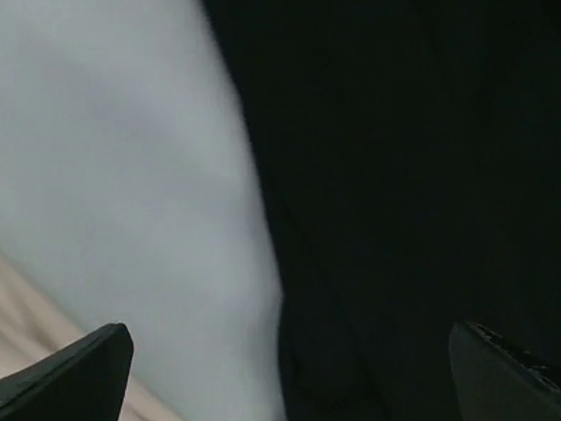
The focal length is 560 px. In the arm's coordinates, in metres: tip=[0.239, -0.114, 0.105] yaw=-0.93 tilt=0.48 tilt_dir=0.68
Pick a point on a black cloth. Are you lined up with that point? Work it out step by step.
Black cloth: at (429, 78)
Spot straight below the gripper: (294, 230)
Offset right in the picture ≈ 0.051 m
Offset up in the picture ≈ 0.060 m
Picture right, in the arm's axes = (cos(yaw), sin(yaw)) = (cos(-0.93), sin(-0.93)) = (0.598, -0.802)
Picture up, in the arm's axes = (-sin(yaw), cos(yaw)) = (0.802, 0.598)
Move = offset right × picture right + offset up × picture up = 0.051 × (0.598, -0.802) + 0.060 × (0.802, 0.598) = (0.079, -0.005) m
Target = tip + move = (0.239, -0.114) + (0.079, -0.005) = (0.318, -0.119) m
Distance to move = √(0.079² + (-0.005)²) = 0.079 m
Lined up (within 0.02 m)? 0.079 ≥ 0.02, so no
